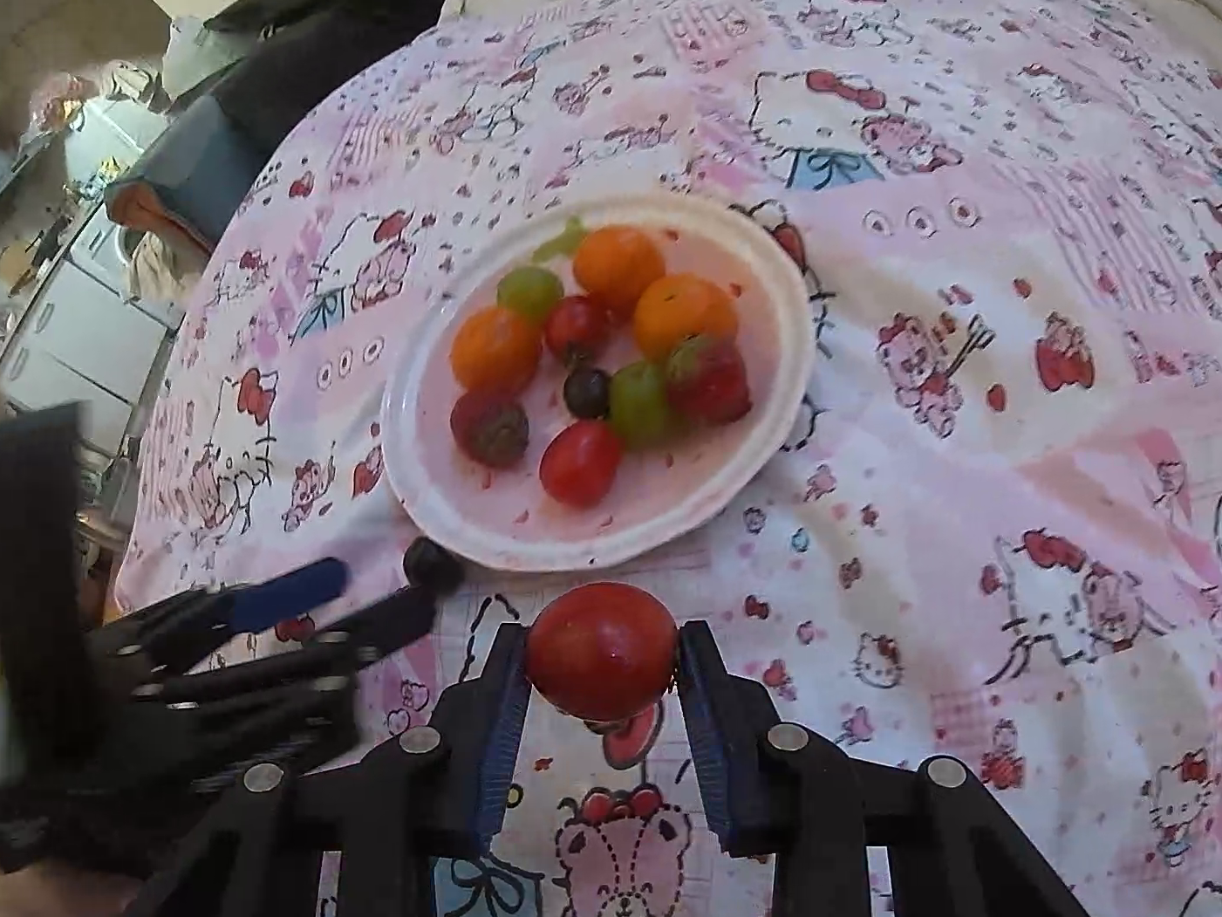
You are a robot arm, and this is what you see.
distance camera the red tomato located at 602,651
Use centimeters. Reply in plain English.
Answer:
The z-distance from the camera to the red tomato located at 602,651 is 10.3 cm.
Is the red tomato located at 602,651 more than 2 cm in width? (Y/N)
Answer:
Y
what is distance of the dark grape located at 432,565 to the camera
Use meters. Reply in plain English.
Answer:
The camera is separated from the dark grape located at 432,565 by 0.208 m.
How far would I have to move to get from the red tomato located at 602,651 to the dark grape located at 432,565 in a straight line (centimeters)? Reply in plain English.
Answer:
The distance separating the red tomato located at 602,651 and the dark grape located at 432,565 is roughly 12.5 cm.
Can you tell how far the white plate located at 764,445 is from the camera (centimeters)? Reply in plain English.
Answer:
From where the picture was taken, the white plate located at 764,445 is about 17.8 cm away.
